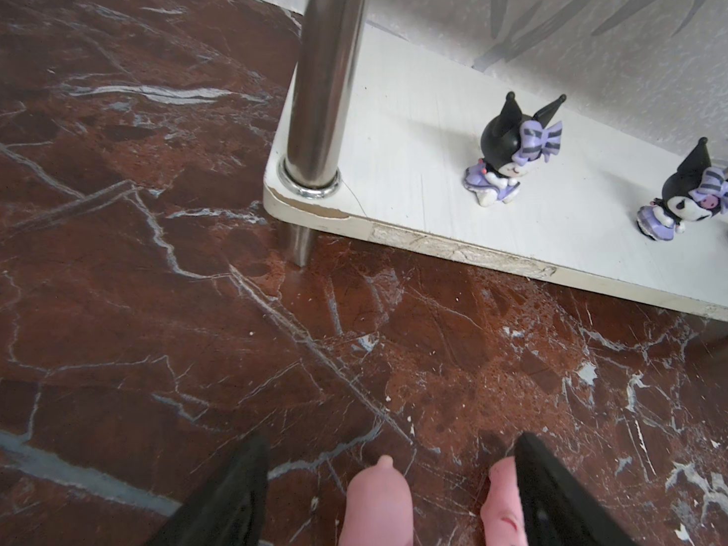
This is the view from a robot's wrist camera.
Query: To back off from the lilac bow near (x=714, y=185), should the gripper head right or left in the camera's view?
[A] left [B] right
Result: A
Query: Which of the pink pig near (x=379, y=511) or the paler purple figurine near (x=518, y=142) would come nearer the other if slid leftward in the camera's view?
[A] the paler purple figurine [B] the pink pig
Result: A
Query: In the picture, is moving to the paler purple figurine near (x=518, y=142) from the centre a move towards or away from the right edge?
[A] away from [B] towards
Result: B
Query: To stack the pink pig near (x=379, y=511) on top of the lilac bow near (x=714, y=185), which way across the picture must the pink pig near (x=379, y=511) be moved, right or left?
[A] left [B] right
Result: B
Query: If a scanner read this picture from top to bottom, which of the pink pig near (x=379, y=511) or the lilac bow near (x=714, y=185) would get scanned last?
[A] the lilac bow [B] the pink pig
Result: B
